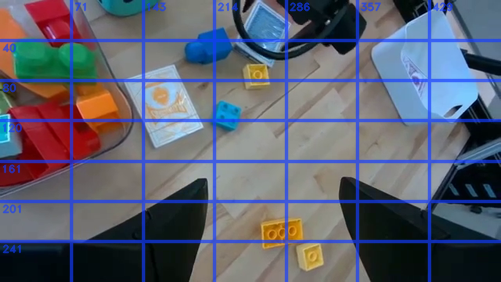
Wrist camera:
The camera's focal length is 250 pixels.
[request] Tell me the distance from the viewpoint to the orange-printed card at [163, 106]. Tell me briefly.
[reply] About 31.5 centimeters.
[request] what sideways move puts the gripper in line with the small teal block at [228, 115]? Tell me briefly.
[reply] Should be 4.5 centimeters left.
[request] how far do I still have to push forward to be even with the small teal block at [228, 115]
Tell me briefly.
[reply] That'd be 24.3 centimeters.
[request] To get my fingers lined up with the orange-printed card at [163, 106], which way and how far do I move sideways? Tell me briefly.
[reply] My estimate is 12.2 centimeters left.
